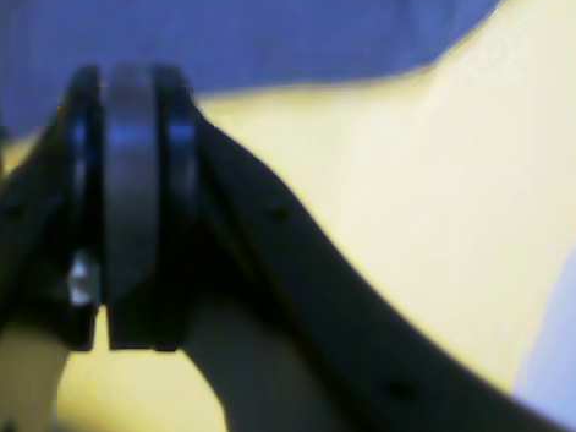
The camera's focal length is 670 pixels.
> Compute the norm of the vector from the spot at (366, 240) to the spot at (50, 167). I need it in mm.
228 millimeters
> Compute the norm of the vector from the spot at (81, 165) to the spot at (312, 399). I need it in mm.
45 millimeters
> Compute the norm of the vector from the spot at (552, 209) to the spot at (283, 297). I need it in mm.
424 millimeters
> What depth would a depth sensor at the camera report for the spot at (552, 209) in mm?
464 millimeters
